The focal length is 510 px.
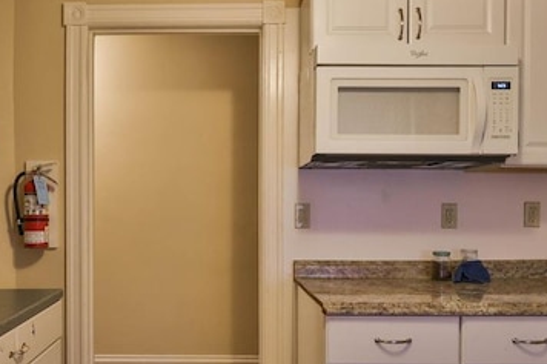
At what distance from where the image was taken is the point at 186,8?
2.44 m

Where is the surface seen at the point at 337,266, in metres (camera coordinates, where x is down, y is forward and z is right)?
(0.40, 2.44, 0.29)

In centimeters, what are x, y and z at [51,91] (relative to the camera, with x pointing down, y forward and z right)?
(-43, 236, -106)

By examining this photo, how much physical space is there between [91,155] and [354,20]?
51.5 inches

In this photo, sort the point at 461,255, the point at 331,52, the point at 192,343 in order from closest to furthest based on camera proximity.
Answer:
the point at 331,52 → the point at 461,255 → the point at 192,343

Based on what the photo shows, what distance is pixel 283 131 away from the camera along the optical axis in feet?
8.04

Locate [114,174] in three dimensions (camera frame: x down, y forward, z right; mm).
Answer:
(-51, 3330, -1072)

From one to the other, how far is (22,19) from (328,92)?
1.51 meters

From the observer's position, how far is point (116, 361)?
3247mm

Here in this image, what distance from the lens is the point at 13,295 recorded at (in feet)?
5.95

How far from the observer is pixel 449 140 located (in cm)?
210

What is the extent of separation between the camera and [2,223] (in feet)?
7.42

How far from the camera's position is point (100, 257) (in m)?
3.29

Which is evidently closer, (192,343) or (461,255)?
(461,255)

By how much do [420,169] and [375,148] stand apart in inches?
20.9

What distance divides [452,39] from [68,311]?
2041 mm

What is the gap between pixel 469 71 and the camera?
2116mm

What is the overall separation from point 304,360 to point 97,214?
1811 millimetres

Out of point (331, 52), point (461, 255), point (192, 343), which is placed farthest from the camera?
point (192, 343)

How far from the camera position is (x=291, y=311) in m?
2.42

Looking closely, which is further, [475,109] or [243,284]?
[243,284]

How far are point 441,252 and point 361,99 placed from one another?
84cm
